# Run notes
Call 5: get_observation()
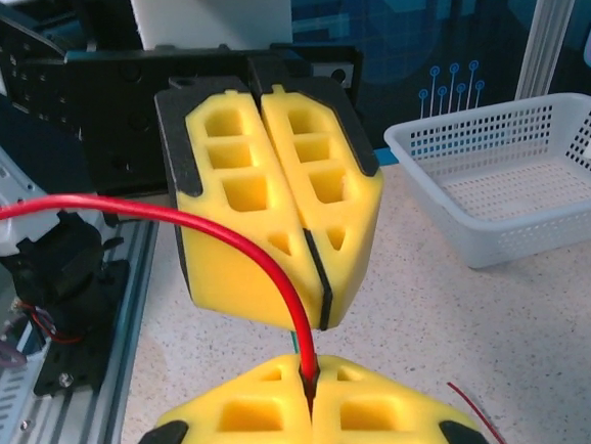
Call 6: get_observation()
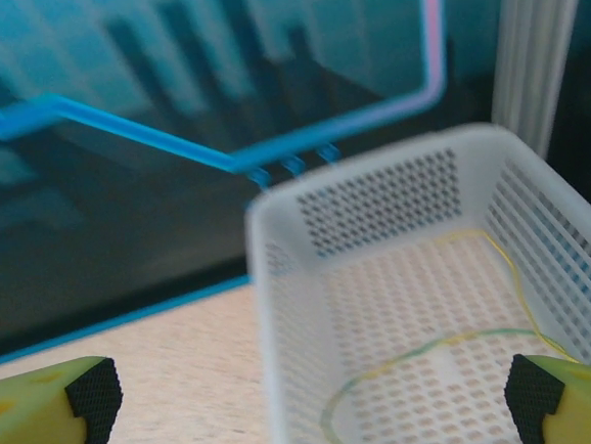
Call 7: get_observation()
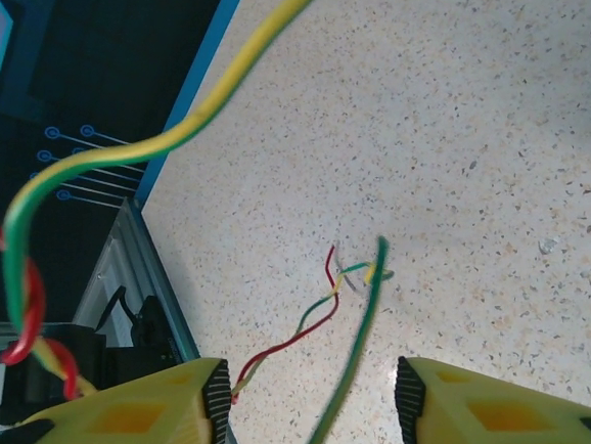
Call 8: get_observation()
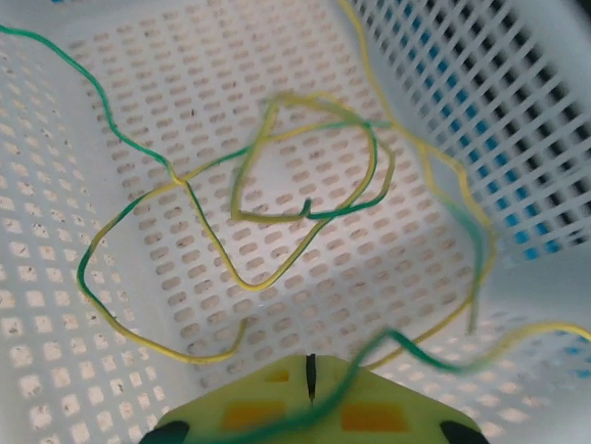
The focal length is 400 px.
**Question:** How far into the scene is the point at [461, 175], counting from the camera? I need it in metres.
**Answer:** 0.23 metres.

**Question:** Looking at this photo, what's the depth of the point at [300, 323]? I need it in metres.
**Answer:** 0.22 metres.

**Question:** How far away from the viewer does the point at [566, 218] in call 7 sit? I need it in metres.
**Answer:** 0.20 metres.

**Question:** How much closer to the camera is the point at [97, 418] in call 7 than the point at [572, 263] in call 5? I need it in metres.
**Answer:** 0.42 metres.

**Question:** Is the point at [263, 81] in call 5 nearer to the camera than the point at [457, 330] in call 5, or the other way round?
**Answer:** The point at [263, 81] in call 5.

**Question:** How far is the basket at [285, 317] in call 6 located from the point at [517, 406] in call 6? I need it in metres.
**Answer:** 0.25 metres.

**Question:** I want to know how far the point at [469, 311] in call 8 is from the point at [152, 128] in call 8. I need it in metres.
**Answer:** 0.22 metres.

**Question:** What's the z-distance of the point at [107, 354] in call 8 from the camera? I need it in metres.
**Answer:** 0.19 metres.

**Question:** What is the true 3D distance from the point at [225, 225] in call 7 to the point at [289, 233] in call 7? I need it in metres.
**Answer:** 0.10 metres.

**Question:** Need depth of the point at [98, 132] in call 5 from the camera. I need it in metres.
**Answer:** 0.13 metres.

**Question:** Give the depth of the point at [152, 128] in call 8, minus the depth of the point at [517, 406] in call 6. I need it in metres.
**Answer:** 0.16 metres.

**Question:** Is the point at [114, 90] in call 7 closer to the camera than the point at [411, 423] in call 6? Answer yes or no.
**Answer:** No.

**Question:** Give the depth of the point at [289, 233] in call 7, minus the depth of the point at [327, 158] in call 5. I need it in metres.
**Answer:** 0.24 metres.

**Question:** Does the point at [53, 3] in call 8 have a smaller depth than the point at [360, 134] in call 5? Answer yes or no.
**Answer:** No.

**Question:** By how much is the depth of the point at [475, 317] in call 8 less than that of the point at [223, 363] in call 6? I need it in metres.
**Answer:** 0.19 metres.

